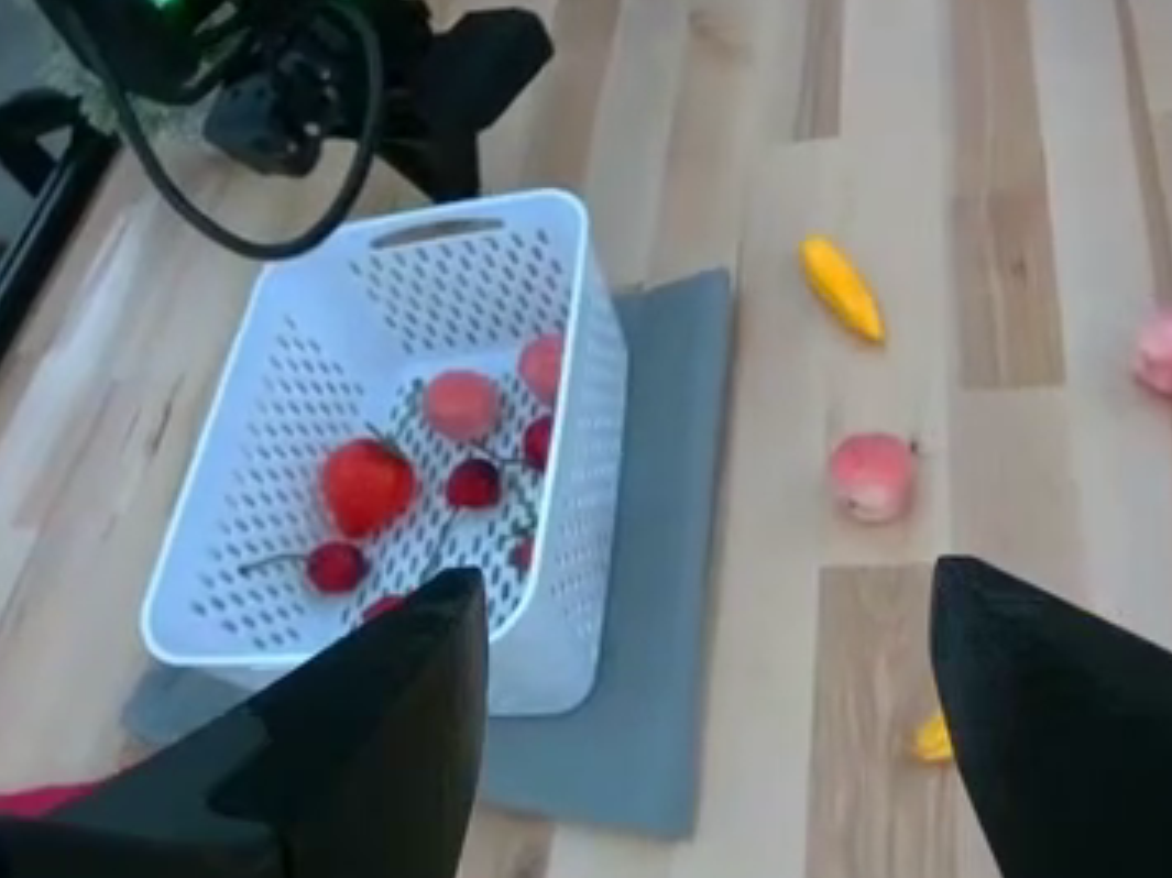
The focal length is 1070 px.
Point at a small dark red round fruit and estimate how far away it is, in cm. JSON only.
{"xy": [335, 566], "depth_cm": 43.9}
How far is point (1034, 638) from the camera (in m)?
0.085
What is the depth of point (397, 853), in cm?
7.7
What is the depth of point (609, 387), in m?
0.427
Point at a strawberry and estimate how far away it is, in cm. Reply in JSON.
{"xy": [371, 480], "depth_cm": 44.3}
